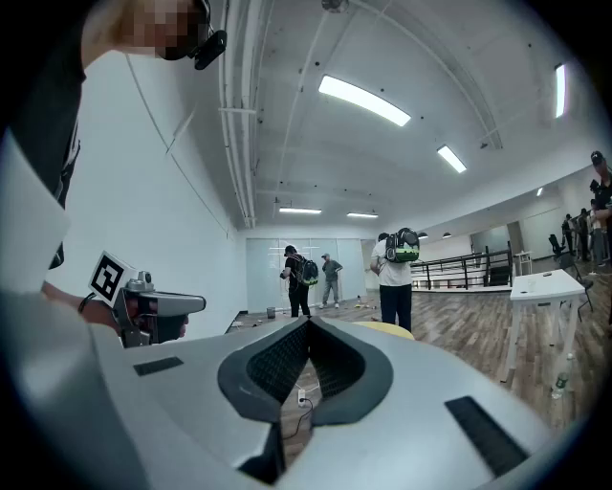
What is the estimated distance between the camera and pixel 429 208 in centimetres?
379.8

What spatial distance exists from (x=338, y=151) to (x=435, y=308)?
4.125m

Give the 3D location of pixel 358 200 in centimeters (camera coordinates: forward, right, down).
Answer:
(487.8, 176.4, -159.7)

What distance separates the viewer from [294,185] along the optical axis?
4120 mm

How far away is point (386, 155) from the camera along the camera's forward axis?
292.9 cm

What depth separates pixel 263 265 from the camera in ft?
14.149

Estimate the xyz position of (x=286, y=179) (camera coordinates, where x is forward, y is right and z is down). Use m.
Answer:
(3.833, -0.622, -1.853)

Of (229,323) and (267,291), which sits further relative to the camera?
(267,291)

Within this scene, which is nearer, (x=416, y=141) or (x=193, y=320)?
(x=193, y=320)

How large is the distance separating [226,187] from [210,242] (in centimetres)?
145.2

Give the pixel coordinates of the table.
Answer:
(387,328)

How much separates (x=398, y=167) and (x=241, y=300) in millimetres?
5773

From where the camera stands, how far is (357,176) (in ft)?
12.565

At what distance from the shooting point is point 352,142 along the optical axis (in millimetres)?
2621

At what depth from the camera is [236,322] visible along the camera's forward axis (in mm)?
3027

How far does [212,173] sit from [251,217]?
1718mm

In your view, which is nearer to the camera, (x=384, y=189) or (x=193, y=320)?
(x=193, y=320)

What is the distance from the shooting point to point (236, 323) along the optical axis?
2.887m
